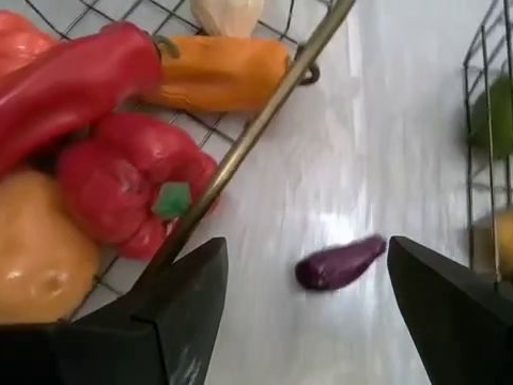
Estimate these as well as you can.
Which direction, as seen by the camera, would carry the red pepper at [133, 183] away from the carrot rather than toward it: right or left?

Left.

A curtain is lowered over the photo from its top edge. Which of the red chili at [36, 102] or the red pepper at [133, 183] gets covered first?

The red chili.

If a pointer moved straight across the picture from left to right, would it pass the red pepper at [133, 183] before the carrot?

Yes.

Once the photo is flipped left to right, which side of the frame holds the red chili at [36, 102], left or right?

Right.

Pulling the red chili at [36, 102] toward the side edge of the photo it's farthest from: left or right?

Right.

